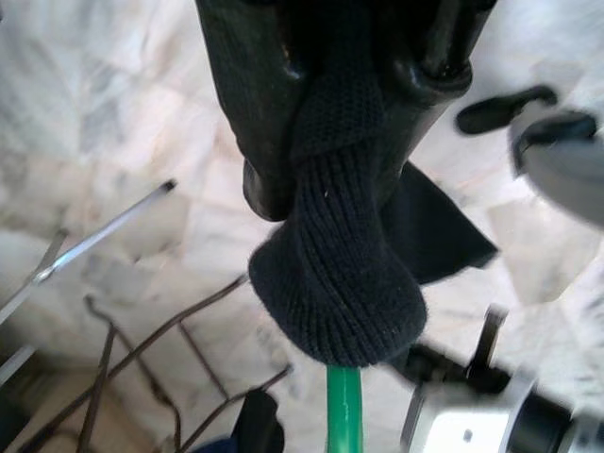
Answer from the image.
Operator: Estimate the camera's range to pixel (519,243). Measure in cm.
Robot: ~91.3 cm.
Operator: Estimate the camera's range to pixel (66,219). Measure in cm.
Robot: ~111.9 cm.
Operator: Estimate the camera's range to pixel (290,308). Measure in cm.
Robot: ~6.4 cm.
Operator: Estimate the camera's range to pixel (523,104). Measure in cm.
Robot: ~72.8 cm.
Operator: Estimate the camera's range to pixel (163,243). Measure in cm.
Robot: ~109.7 cm.
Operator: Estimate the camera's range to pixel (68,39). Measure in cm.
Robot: ~87.5 cm.
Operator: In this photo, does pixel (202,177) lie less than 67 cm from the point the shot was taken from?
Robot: No.
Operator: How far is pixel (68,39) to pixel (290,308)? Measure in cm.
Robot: ~107.7 cm.
